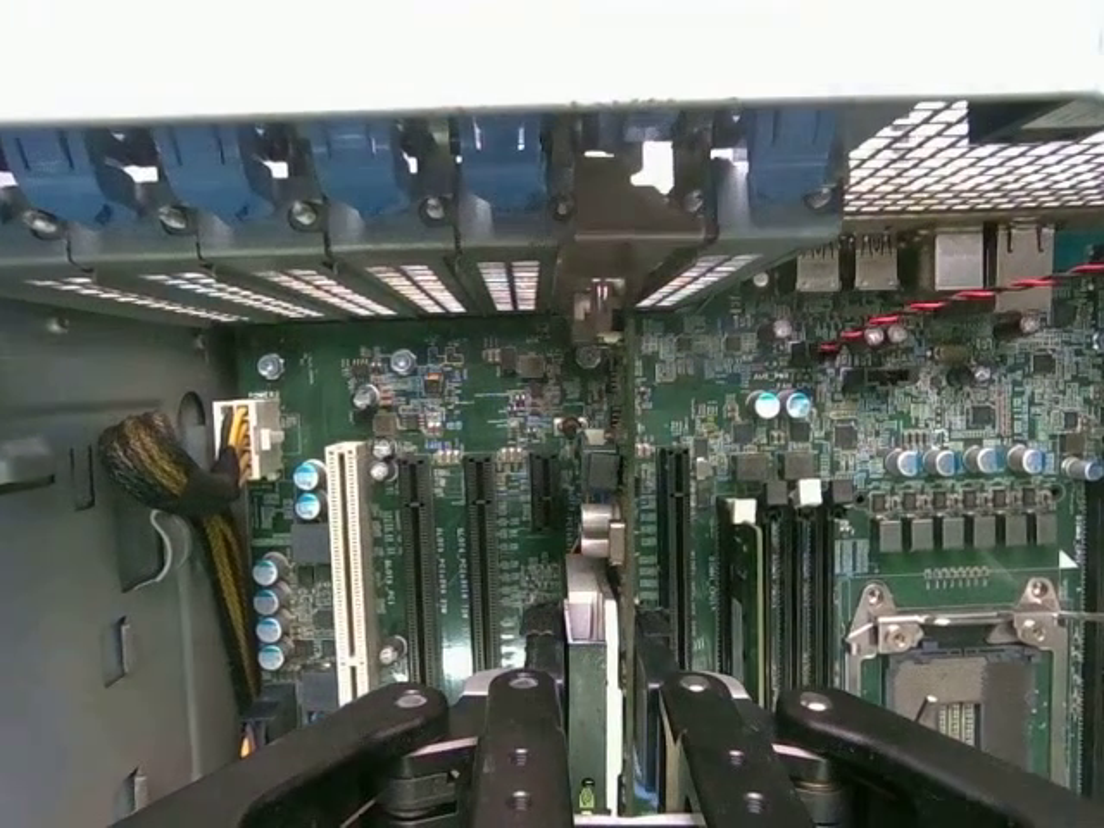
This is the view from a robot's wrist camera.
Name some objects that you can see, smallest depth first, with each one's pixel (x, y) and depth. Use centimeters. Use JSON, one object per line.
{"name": "black cable bundle", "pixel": [144, 454], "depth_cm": 14.8}
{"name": "white PCI slot", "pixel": [351, 533], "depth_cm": 20.5}
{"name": "black expansion slot", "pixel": [544, 466], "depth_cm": 20.9}
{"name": "black expansion slot", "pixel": [480, 494], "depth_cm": 20.9}
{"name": "silver cylindrical capacitor", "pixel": [366, 395], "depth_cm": 20.9}
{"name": "silver cylindrical capacitor", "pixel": [309, 475], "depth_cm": 21.0}
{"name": "silver cylindrical capacitor", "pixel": [309, 506], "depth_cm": 21.0}
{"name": "black expansion slot", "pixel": [673, 464], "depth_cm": 21.0}
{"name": "silver cylindrical capacitor", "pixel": [271, 568], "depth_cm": 21.1}
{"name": "silver cylindrical capacitor", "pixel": [273, 628], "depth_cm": 21.1}
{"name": "silver cylindrical capacitor", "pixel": [271, 599], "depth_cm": 21.1}
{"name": "silver cylindrical capacitor", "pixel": [271, 656], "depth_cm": 21.2}
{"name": "silver cylindrical capacitor", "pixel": [766, 406], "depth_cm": 21.2}
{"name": "silver cylindrical capacitor", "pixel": [940, 463], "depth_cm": 21.4}
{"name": "silver cylindrical capacitor", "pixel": [978, 459], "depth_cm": 21.4}
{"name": "silver cylindrical capacitor", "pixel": [903, 463], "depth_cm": 21.4}
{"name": "silver cylindrical capacitor", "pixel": [1022, 459], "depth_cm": 21.5}
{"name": "black expansion slot", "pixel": [420, 558], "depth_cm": 21.8}
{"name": "green computer motherboard", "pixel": [877, 521], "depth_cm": 21.9}
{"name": "silver cylindrical capacitor", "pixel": [1077, 468], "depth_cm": 21.9}

